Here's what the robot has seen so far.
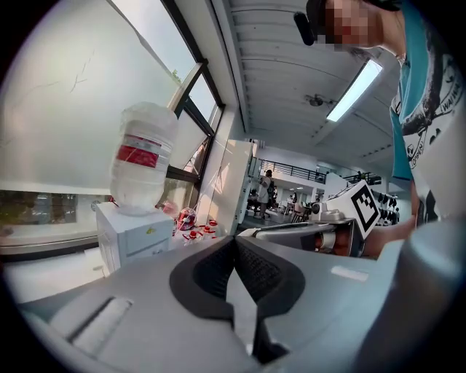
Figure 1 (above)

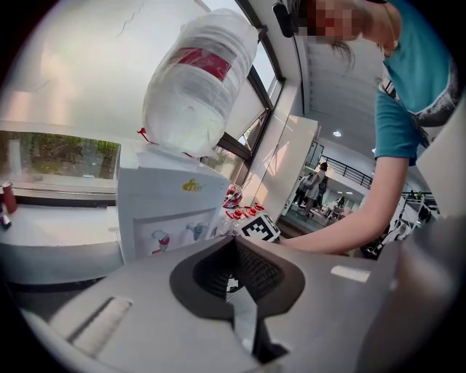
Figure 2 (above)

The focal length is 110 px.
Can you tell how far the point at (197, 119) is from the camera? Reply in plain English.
Around 0.22 meters.
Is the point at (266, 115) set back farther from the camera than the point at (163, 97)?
Yes
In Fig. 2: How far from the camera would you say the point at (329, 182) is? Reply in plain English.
Around 4.82 meters.
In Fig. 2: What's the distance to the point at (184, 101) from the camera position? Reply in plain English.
I'd estimate 0.19 meters.
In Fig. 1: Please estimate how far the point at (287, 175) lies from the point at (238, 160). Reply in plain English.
Best guess: 4.89 meters.
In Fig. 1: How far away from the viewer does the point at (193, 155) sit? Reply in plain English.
Around 1.62 meters.
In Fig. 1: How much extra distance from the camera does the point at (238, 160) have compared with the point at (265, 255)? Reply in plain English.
The point at (238, 160) is 1.60 meters farther back.
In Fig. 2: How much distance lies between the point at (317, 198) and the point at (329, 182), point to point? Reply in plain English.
About 3.58 meters apart.
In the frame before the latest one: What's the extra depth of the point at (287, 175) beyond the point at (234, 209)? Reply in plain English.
4.02 meters farther.
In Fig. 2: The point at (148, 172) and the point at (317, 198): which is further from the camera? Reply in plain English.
It's the point at (317, 198).
